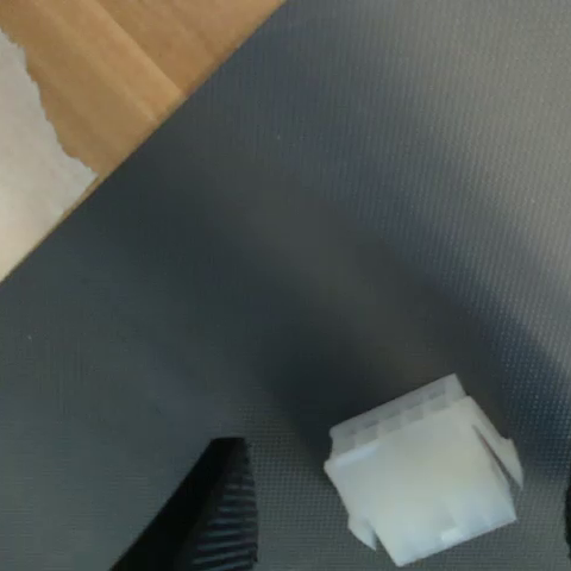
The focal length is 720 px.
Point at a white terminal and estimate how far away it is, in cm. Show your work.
Pixel: (424, 481)
Edges: (345, 506), (505, 438)
Size in pixels = sqrt((505 - 345)^2 + (506 - 438)^2) = 174 px
Physical size ≈ 2.9 cm
Depth = focal length * physical size / size in pixels = 720 * 2.9 / 174 = 12.0 cm
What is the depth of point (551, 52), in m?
0.106
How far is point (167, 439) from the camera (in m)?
0.130
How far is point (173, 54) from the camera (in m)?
0.108
